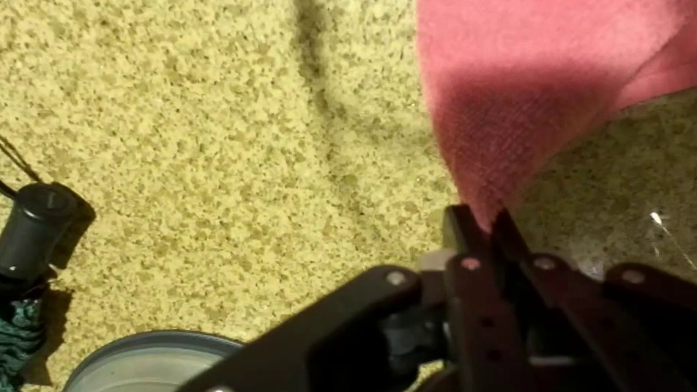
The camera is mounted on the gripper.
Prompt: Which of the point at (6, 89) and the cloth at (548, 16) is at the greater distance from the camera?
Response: point at (6, 89)

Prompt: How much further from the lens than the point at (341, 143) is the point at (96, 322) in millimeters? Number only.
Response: 93

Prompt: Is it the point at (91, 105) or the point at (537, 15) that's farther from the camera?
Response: point at (91, 105)

